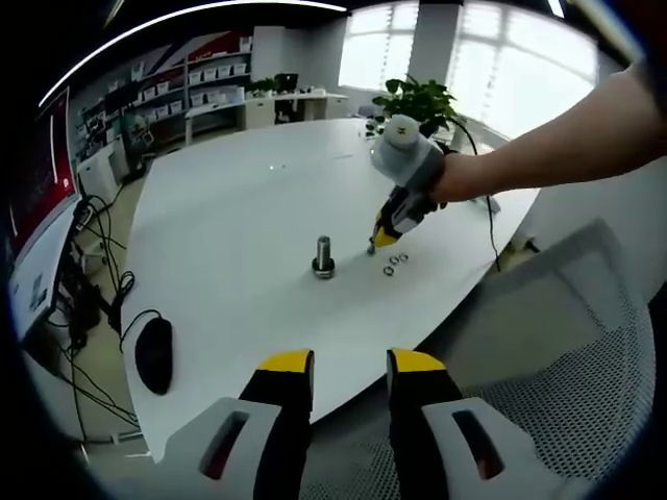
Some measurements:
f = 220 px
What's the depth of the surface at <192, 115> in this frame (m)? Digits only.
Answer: 1.847
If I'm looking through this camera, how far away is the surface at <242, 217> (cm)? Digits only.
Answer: 42.2
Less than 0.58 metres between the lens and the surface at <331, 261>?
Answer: Yes.
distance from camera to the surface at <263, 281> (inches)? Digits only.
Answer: 12.6
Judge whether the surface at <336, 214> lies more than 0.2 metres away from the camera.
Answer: Yes.
